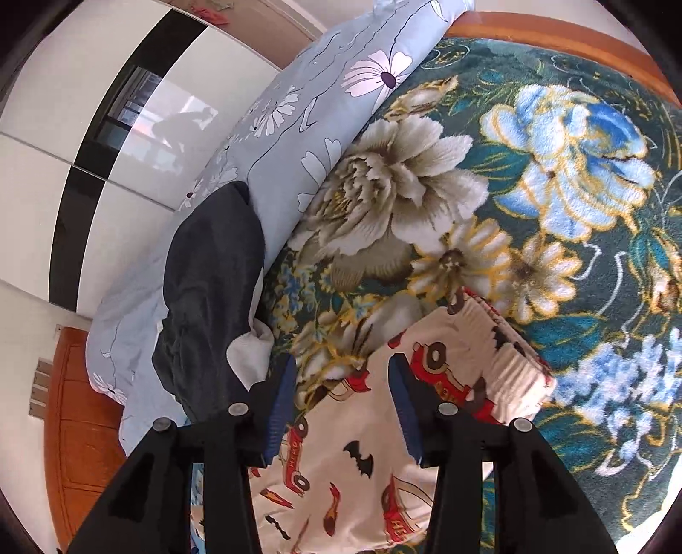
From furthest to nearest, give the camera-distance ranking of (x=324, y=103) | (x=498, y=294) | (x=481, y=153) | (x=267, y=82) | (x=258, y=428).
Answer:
(x=267, y=82) > (x=324, y=103) > (x=481, y=153) > (x=498, y=294) > (x=258, y=428)

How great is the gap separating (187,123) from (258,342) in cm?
143.4

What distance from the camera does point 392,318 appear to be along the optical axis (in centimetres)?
23.7

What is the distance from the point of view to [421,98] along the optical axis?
28.7 centimetres

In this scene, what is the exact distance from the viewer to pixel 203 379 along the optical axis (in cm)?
36.7

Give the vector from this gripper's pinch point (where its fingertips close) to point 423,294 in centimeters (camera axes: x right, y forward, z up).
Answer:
(7.2, 9.4, 3.5)

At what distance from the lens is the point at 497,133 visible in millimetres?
200

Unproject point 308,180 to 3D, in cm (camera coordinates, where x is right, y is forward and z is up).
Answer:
(-4.4, 34.5, 15.8)

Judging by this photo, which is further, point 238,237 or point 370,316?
point 238,237

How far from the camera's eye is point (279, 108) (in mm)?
428

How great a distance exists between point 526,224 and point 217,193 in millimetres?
461

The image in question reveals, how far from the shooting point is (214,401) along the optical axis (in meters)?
0.342

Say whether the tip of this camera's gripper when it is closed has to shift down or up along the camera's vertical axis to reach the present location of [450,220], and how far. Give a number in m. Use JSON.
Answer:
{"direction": "up", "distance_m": 0.104}

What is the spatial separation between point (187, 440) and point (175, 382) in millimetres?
471

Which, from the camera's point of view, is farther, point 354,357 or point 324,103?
point 324,103

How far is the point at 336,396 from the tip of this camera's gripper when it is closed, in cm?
12.8

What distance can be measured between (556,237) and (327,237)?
25.9 cm

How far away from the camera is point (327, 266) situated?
314mm

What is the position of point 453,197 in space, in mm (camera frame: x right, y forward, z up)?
(109, 225, 92)

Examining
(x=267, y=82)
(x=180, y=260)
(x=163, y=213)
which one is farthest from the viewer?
(x=163, y=213)

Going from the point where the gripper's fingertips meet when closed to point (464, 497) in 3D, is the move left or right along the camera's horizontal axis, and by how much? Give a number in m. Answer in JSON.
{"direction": "right", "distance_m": 0.028}

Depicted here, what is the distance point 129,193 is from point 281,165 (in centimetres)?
140.1

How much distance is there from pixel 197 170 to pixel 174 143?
0.751 feet

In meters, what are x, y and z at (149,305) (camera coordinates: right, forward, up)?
(-0.645, 0.723, -0.045)

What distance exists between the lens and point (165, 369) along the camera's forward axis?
477 mm

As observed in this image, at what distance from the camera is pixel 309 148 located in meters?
0.329

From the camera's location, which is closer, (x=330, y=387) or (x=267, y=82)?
(x=330, y=387)
